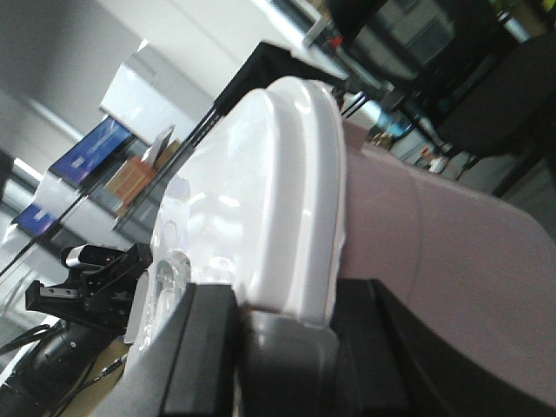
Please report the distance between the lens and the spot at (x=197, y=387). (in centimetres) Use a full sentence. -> From the viewpoint of this photo, the spot at (x=197, y=387) is 7.3 centimetres away.
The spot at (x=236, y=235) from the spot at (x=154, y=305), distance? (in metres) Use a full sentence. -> The distance from the spot at (x=236, y=235) to the spot at (x=154, y=305) is 0.074 metres.
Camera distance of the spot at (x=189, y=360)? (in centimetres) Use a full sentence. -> The spot at (x=189, y=360) has a depth from the camera of 7.9 centimetres.
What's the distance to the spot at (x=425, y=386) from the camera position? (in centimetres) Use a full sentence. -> In this image, the depth of the spot at (x=425, y=386) is roughly 7.0 centimetres.
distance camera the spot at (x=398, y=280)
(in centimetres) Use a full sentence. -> The estimated depth of the spot at (x=398, y=280) from the camera is 12.3 centimetres.
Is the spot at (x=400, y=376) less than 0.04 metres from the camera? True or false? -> false
